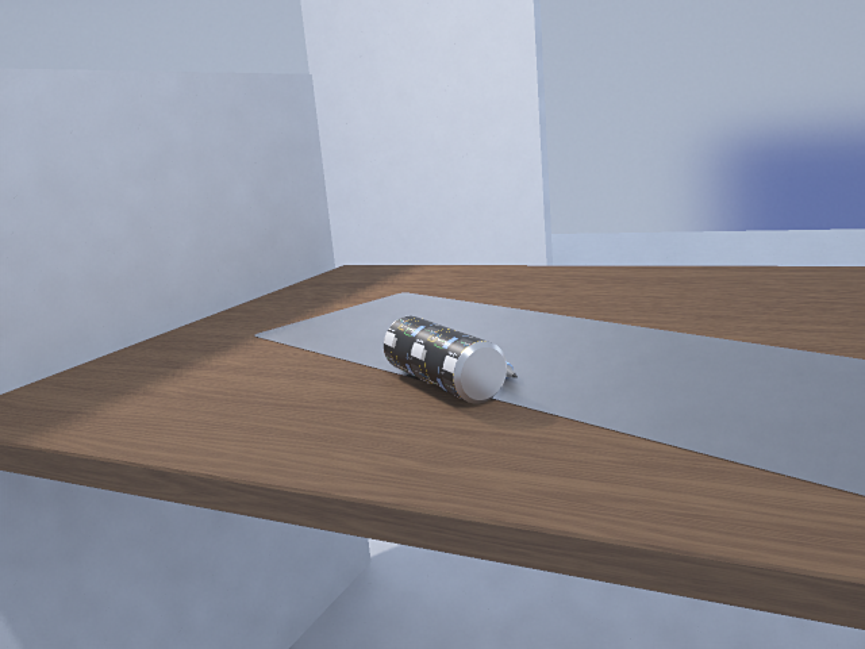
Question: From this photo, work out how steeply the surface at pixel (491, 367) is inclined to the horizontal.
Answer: 90°

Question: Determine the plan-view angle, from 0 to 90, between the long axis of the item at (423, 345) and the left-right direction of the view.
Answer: 59°

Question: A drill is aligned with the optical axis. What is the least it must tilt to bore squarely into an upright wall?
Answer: 15°

